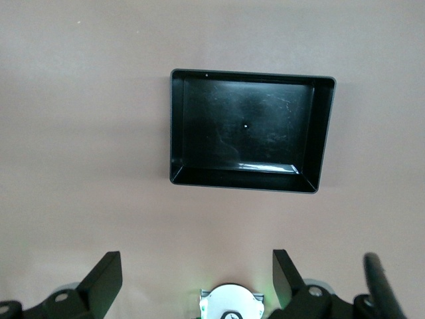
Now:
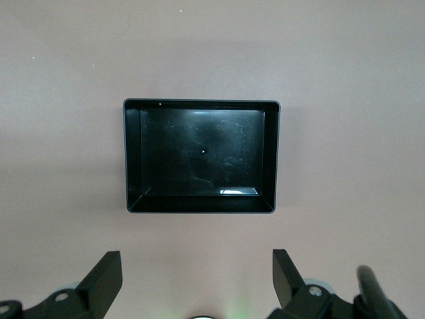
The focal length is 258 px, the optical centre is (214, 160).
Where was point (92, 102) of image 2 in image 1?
[136, 70]
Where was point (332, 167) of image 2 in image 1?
[380, 149]
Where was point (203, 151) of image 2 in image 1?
[245, 126]
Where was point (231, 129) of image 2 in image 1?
[277, 104]
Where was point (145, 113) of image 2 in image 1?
[189, 83]
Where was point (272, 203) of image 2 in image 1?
[316, 184]
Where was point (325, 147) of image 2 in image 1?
[376, 129]
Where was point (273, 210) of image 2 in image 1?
[315, 191]
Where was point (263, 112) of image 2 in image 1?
[312, 88]
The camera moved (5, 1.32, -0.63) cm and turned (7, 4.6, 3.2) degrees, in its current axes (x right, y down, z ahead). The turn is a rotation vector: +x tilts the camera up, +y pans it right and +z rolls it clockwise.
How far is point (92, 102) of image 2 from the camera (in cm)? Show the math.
In image 1: (136, 70)
Lens distortion: small
Without the rotation = (136, 70) rotated by (-7, -4.6, -3.2) degrees = (112, 107)
Disparity in x = 112 - 92 = 20 px
Pixels from centre = 112 - 214 = -102 px
Depth = (focal length × move right - pixels from centre × move ahead) / disparity = (258 × 5 - (-102) × (-0.63)) / 20 = (1290 - 64.26) / 20 = 1225.74 / 20 = 61.3 cm
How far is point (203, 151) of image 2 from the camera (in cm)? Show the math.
In image 1: (245, 126)
Lens distortion: small
Without the rotation = (245, 126) rotated by (-7, -4.6, -3.2) degrees = (223, 157)
Disparity in x = 223 - 203 = 20 px
Pixels from centre = 223 - 214 = 9 px
Depth = (focal length × move right - pixels from centre × move ahead) / disparity = (258 × 5 - 9 × (-0.63)) / 20 = (1290 - (-5.67)) / 20 = 1295.67 / 20 = 64.8 cm
